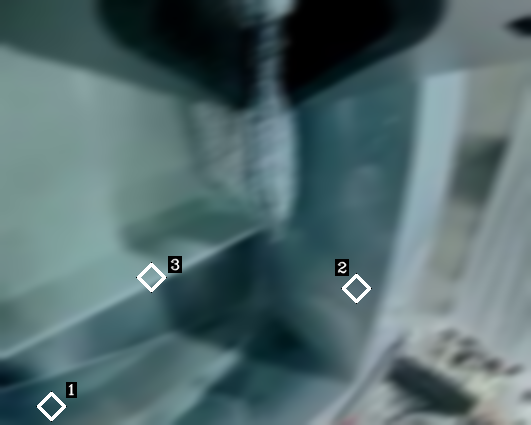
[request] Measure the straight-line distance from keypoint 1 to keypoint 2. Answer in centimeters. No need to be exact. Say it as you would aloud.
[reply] twenty-two centimetres
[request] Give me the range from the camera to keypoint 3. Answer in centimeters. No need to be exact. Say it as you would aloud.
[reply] twelve centimetres
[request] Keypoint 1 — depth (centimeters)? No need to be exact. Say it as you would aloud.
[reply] twelve centimetres
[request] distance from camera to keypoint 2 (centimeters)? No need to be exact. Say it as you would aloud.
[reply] thirteen centimetres
